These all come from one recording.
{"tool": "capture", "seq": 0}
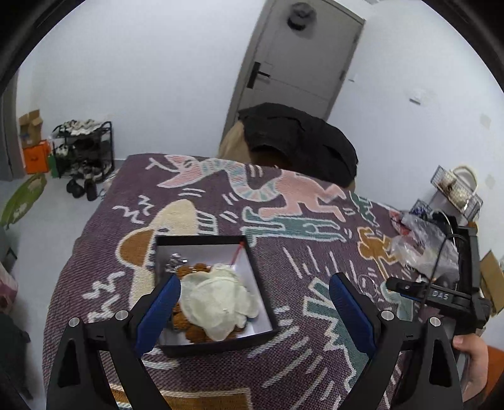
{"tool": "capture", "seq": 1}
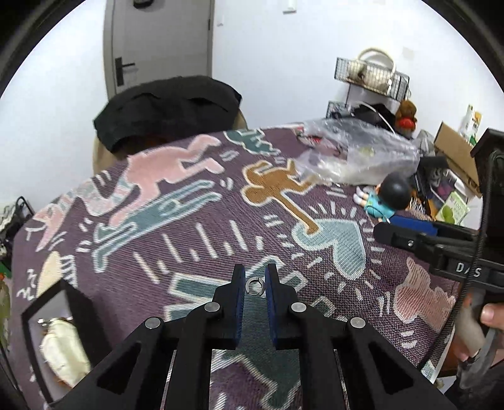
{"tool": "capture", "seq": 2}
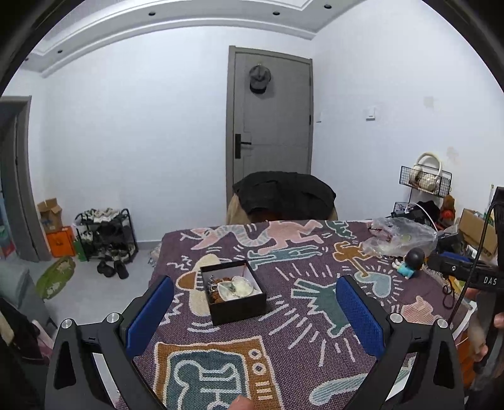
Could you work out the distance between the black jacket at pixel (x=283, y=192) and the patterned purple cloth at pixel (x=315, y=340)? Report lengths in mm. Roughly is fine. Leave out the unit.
690
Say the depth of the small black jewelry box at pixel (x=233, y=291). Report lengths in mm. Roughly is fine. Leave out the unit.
357
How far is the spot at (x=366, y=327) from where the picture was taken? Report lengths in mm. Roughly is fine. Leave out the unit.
71
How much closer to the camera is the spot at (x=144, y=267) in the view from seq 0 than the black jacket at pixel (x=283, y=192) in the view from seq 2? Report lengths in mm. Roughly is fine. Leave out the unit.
671
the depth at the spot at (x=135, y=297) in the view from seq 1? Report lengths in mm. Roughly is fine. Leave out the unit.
178
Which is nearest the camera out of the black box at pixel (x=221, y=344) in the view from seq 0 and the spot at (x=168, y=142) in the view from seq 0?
black box at pixel (x=221, y=344) in the view from seq 0
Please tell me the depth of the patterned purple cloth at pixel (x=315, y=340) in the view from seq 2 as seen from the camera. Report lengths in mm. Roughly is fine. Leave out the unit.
279
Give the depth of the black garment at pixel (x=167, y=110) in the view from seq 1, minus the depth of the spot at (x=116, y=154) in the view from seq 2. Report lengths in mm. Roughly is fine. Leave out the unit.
-957
